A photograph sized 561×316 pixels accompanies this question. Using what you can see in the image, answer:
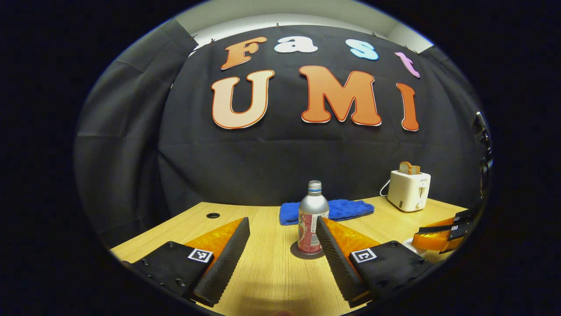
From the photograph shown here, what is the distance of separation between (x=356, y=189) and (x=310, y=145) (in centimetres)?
31.3

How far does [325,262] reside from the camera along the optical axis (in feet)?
0.67

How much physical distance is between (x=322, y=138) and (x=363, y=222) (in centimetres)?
37.3

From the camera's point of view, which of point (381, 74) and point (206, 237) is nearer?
point (206, 237)

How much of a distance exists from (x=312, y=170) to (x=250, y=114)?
0.35m

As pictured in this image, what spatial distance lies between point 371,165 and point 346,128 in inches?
8.88

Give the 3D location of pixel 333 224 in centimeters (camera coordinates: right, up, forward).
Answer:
(5.4, -7.3, 12.1)

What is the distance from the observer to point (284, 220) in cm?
40.1

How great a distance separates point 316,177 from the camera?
21.19 inches

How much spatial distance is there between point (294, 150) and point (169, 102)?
2.363ft

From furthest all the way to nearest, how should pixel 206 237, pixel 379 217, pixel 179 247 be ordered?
1. pixel 379 217
2. pixel 206 237
3. pixel 179 247

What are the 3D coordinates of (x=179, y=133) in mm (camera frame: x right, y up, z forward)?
(-474, 147, 520)

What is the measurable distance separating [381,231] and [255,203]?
0.48 metres

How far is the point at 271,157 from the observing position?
1.745ft

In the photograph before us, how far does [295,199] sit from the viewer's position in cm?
55.4

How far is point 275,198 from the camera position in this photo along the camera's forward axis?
0.56 m

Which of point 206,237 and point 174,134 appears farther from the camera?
point 174,134

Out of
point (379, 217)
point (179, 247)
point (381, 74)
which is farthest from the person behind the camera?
point (381, 74)

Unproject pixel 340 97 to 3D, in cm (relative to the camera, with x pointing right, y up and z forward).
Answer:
(24.9, 29.8, 48.6)

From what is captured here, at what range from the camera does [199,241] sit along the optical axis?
0.08 meters

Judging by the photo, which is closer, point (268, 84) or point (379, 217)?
point (379, 217)

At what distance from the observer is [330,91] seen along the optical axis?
488 mm

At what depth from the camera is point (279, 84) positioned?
514 millimetres
